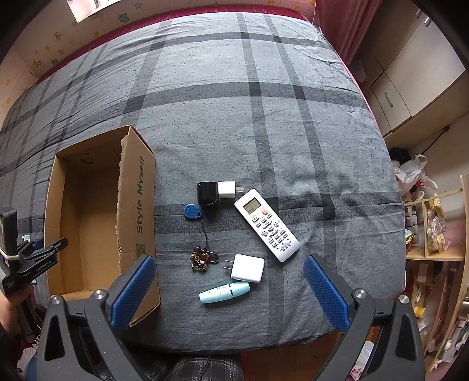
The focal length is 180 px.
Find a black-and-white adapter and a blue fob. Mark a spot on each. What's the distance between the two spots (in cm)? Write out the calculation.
Black-and-white adapter: pixel (218, 192), depth ≈ 31.1 cm
Blue fob: pixel (192, 212), depth ≈ 31.8 cm
Difference in the image plane ≈ 5.9 cm
Depth difference = 31.8 − 31.1 = 0.7 cm
Distance = √(difference in the image plane² + depth difference²) = √(5.9² + 0.7²) = 5.9 cm
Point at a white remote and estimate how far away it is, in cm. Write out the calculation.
Position in the image: (267, 226)
Opposite edges: (243, 195), (292, 255)
Size in the image = √((292 − 243)² + (255 − 195)²) = 77 px
Physical size ≈ 13.7 cm
Distance from the camera = focal length × physical size / size in the image = 180 × 13.7 / 77 = 32.0 cm
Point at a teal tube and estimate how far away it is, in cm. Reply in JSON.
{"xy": [224, 293], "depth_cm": 27.5}
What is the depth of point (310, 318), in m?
0.277
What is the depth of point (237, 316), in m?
0.282
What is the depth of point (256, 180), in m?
0.332
